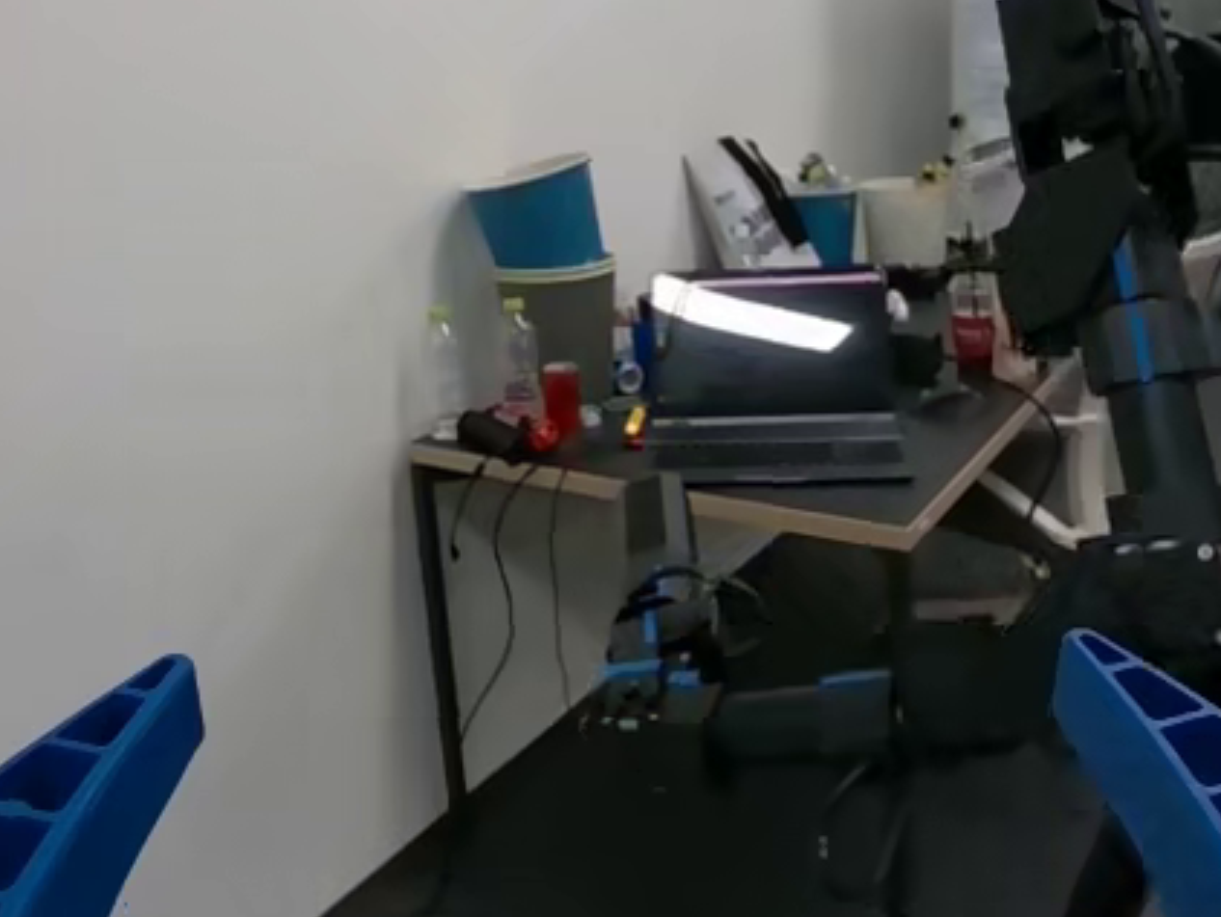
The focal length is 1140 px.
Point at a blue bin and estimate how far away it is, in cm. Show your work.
Location: (545, 215)
Edges: (483, 227), (594, 207)
Apparent size = sqrt((594 - 483)^2 + (227 - 207)^2) = 113 px
Actual size: about 17.7 cm
Depth = focal length * actual size / apparent size = 1140 * 17.7 / 113 = 178.6 cm
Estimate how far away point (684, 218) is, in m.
2.354
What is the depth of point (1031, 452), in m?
1.940
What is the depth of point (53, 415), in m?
1.259
